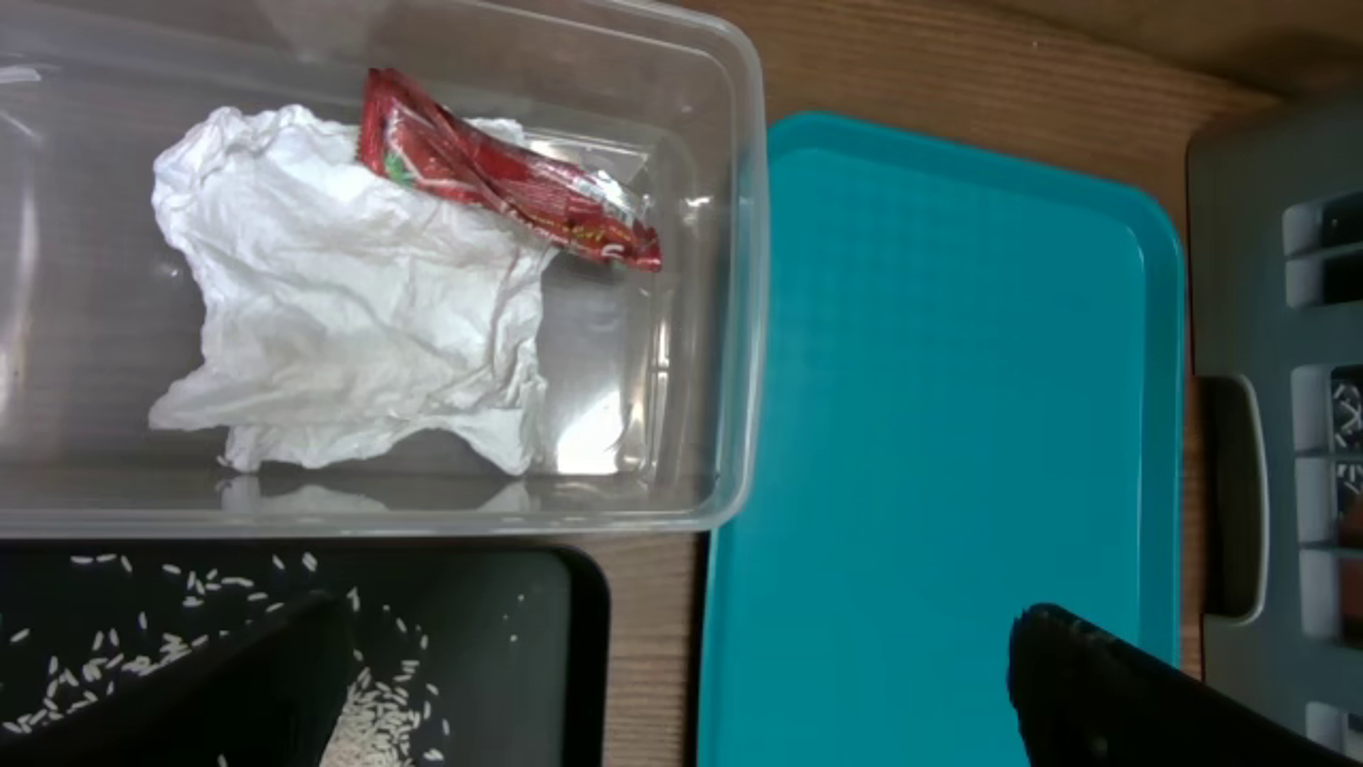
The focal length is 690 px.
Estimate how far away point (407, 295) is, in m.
0.276
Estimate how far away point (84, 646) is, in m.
0.264
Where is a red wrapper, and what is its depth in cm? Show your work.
Position in the image: (422, 148)
Opposite edges: (364, 112), (661, 257)
Size in pixels = √((661 - 364)² + (257 - 112)²) = 331 px
Physical size ≈ 13.2 cm
Depth = focal length · physical size / size in pixels = 690 · 13.2 / 331 = 27.5 cm
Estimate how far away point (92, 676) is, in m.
0.264
